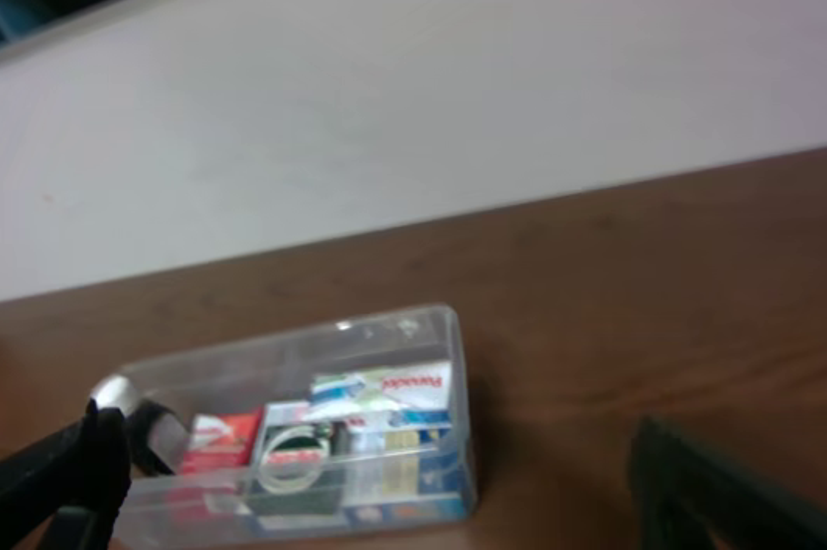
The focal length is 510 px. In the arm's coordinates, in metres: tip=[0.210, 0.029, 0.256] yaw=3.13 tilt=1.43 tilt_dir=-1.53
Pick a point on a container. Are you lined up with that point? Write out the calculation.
Container: at (394, 488)
Spot straight below the gripper: below the picture
Gap right in the picture: about -0.071 m
Gap up in the picture: about 0.145 m
Picture right, in the arm's axes = (cos(yaw), sin(yaw)) = (cos(3.13), sin(3.13)) = (-1.000, 0.012)
Picture up, in the arm's axes = (-sin(yaw), cos(yaw)) = (-0.012, -1.000)
Move = gap right * picture right + gap up * picture up = -0.071 * (-1.000, 0.012) + 0.145 * (-0.012, -1.000) = (0.069, -0.146) m
Target = tip + move = (0.210, 0.029) + (0.069, -0.146) = (0.279, -0.117) m
Distance to move = sqrt(0.069^2 + (-0.146)^2) = 0.161 m
Lined up (within 0.02 m)? 0.161 >= 0.02, so no
